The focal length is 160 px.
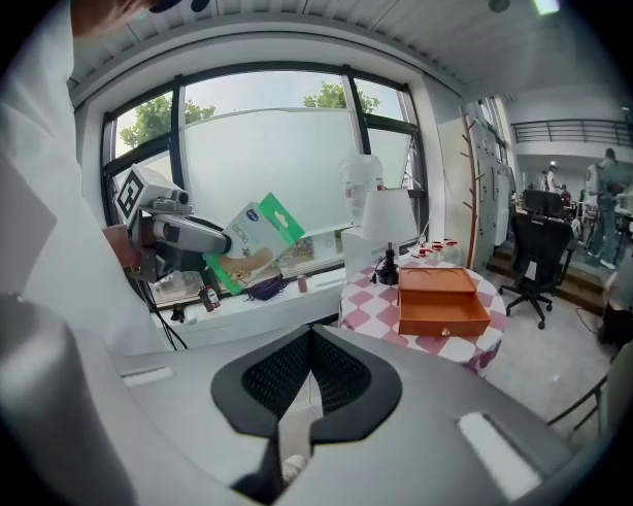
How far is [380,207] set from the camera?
499 mm

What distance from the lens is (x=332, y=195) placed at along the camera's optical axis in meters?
1.437

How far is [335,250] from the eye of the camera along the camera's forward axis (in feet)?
5.280

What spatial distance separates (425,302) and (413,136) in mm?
2157

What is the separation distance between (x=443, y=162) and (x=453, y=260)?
3.741ft

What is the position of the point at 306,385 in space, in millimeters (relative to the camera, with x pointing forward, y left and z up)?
(839, 61, -874)

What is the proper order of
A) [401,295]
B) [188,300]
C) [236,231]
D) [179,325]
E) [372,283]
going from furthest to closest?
1. [188,300]
2. [179,325]
3. [372,283]
4. [401,295]
5. [236,231]

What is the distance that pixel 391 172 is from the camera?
5.340 ft

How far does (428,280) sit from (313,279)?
42.05 inches

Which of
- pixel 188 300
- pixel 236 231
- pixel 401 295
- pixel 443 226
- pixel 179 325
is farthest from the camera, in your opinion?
pixel 443 226

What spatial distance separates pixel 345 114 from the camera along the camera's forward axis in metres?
1.276

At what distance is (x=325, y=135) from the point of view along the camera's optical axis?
128.1 centimetres

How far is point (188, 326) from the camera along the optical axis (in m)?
0.984

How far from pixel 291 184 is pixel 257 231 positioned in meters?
1.283

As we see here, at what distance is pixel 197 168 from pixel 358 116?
1585 mm

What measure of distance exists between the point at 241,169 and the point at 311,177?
24.57 inches

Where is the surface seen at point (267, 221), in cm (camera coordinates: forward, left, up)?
(17.7, 5.8, 3.8)

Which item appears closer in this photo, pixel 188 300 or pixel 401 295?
pixel 401 295

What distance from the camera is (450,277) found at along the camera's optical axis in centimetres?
42.7

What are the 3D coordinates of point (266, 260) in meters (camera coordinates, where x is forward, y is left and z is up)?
(0.181, 0.060, -0.009)

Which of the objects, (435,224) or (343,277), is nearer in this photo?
(343,277)

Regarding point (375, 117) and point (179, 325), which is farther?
point (375, 117)

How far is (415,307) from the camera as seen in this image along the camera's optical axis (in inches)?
16.93
